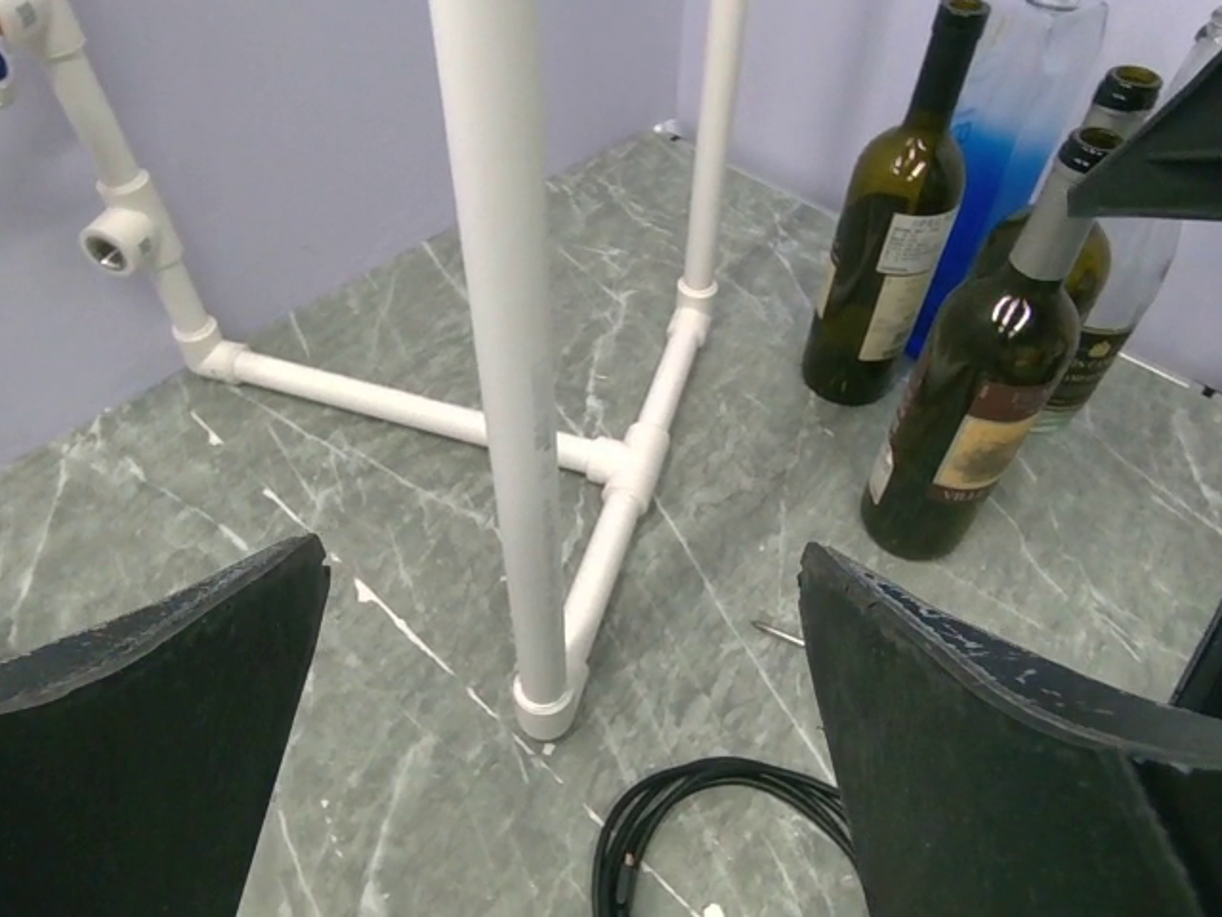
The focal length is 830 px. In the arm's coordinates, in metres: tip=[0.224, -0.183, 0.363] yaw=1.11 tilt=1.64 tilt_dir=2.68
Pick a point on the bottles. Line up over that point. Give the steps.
Bottles: pixel (978, 383)
Where the gripper would land: below the picture
Offset right in the picture ≈ 0.215 m
Offset up in the picture ≈ 0.251 m
Picture right, in the arm's axes = (cos(yaw), sin(yaw)) = (cos(1.11), sin(1.11)) = (0.445, 0.896)
Picture up, in the arm's axes = (-sin(yaw), cos(yaw)) = (-0.896, 0.445)
Move = offset right × picture right + offset up × picture up = 0.215 × (0.445, 0.896) + 0.251 × (-0.896, 0.445) = (-0.129, 0.304) m
Target = tip + move = (0.224, -0.183) + (-0.129, 0.304) = (0.095, 0.121) m
Distance to move = √((-0.129)² + 0.304²) = 0.330 m
Lined up to begin with (within 0.02 m)? 0.330 ≥ 0.02, so no
